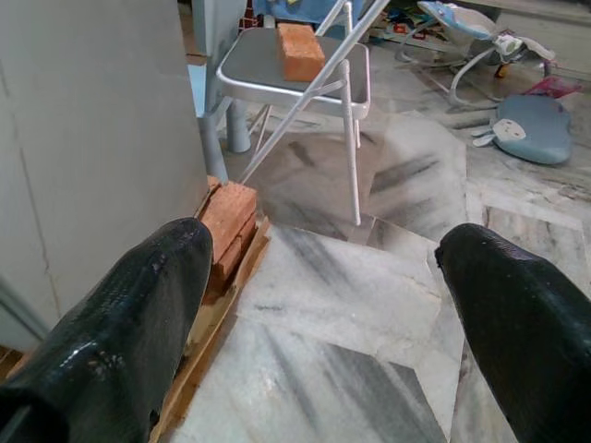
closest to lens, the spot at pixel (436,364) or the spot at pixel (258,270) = the spot at pixel (436,364)
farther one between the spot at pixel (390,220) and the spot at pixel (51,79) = the spot at pixel (390,220)
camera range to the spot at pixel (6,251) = 0.398 meters
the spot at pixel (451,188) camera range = 1.295 meters
